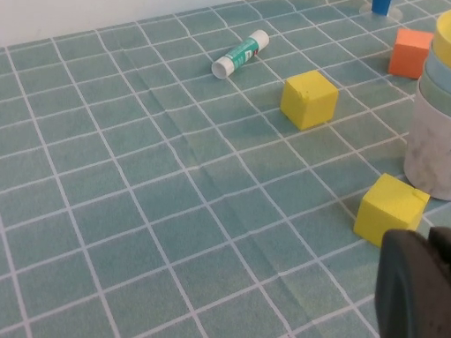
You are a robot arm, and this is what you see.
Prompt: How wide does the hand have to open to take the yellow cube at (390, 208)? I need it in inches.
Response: 1.7 in.

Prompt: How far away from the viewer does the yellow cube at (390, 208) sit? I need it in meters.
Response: 0.365 m.

